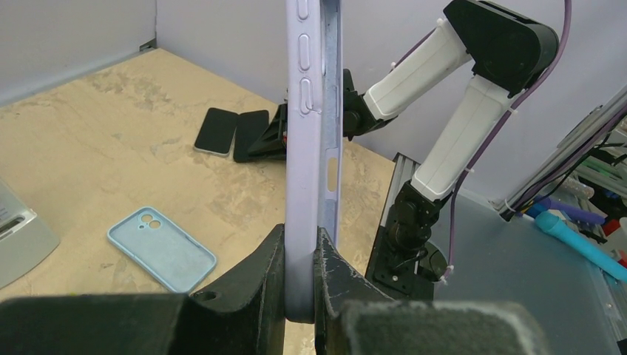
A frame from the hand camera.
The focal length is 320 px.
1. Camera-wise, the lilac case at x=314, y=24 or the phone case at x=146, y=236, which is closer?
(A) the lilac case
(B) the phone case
A
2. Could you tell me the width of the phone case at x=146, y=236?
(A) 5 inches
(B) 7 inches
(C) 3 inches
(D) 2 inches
C
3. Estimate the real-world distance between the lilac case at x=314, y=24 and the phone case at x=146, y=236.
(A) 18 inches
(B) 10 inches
A
